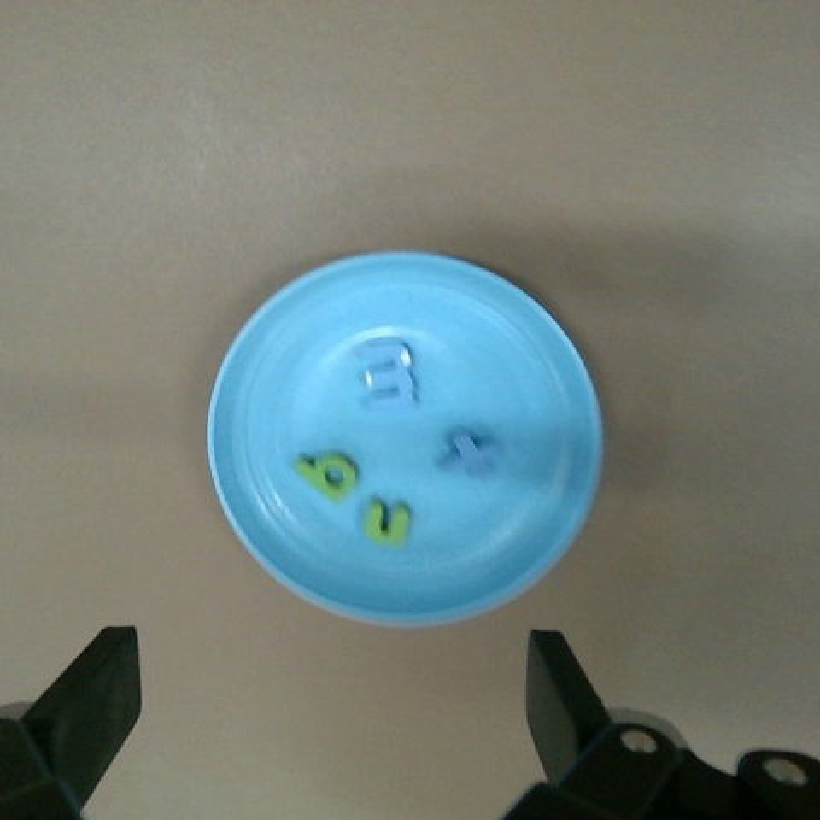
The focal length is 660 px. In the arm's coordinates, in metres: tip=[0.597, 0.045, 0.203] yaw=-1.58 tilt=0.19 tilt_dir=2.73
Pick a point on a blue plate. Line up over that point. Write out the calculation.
Blue plate: pixel (405, 417)
Spot straight below the gripper: (382, 435)
Offset right in the image ≈ 0.013 m
Offset up in the image ≈ 0.010 m
Image right, in the arm's axes = (cos(yaw), sin(yaw)) = (cos(-1.58), sin(-1.58)) = (-0.009, -1.000)
Image up, in the arm's axes = (-sin(yaw), cos(yaw)) = (1.000, -0.009)
Move = offset right × image right + offset up × image up = 0.013 × (-0.009, -1.000) + 0.010 × (1.000, -0.009) = (0.010, -0.013) m
Target = tip + move = (0.597, 0.045) + (0.010, -0.013) = (0.607, 0.032) m
Distance to move = √(0.010² + (-0.013)²) = 0.016 m
Lined up already (within 0.02 m)? 0.016 < 0.02, so yes
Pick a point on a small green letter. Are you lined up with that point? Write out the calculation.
Small green letter: pixel (332, 474)
Spot straight below the gripper: (382, 435)
Offset right in the image ≈ -0.028 m
Offset up in the image ≈ -0.022 m
Image right, in the arm's axes = (cos(yaw), sin(yaw)) = (cos(-1.58), sin(-1.58)) = (-0.009, -1.000)
Image up, in the arm's axes = (-sin(yaw), cos(yaw)) = (1.000, -0.009)
Move = offset right × image right + offset up × image up = -0.028 × (-0.009, -1.000) + (-0.022) × (1.000, -0.009) = (-0.022, 0.028) m
Target = tip + move = (0.597, 0.045) + (-0.022, 0.028) = (0.575, 0.073) m
Distance to move = √((-0.022)² + 0.028²) = 0.036 m
Lined up (within 0.02 m)? 0.036 ≥ 0.02, so no
